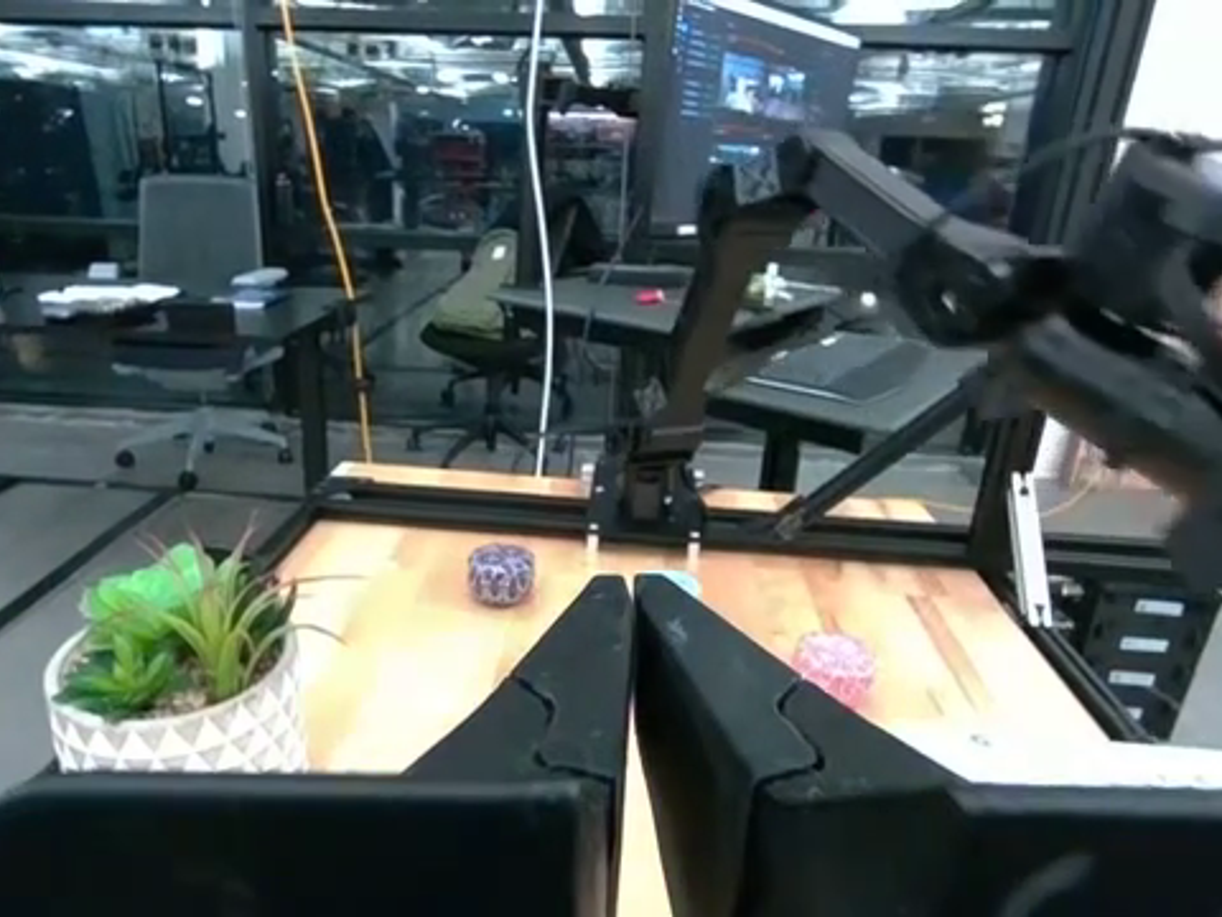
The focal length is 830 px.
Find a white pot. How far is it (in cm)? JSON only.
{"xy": [243, 737], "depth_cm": 43.6}
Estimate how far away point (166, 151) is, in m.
3.526
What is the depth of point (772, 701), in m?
0.070
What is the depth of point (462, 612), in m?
0.765
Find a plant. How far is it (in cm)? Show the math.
Location: (192, 625)
Endpoints: (85, 639), (291, 610)
Size in the image = √((291 − 85)² + (639 − 610)²) = 208 px
Actual size ≈ 11.2 cm
Distance = focal length × actual size / size in the image = 830 × 11.2 / 208 = 44.7 cm
